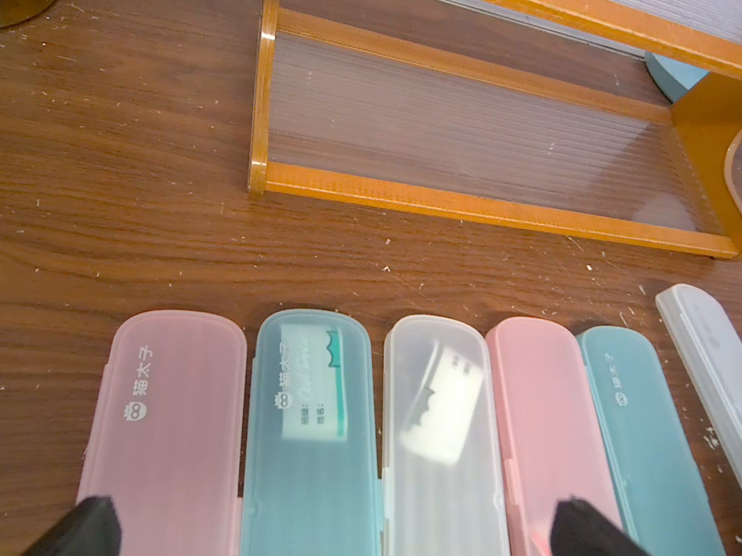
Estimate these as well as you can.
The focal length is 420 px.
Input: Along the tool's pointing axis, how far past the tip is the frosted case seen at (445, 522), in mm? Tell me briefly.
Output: Approx. 96 mm.
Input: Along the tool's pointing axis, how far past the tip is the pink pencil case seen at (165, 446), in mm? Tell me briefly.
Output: Approx. 96 mm.
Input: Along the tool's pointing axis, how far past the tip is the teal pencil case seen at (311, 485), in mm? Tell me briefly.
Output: Approx. 96 mm.
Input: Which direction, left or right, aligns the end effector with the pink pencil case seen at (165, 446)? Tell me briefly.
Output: Easy: left.
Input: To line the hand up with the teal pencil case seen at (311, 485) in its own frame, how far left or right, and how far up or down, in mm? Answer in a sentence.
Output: Move the gripper 20 mm left and 118 mm down.
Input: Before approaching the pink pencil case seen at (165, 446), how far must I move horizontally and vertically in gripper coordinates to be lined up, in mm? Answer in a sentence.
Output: In the gripper frame, pointing the fingers straight at the pink pencil case seen at (165, 446) calls for a shift of 95 mm left and 90 mm down.
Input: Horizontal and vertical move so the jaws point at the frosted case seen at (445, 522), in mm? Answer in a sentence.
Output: Slide 57 mm right and 148 mm down.
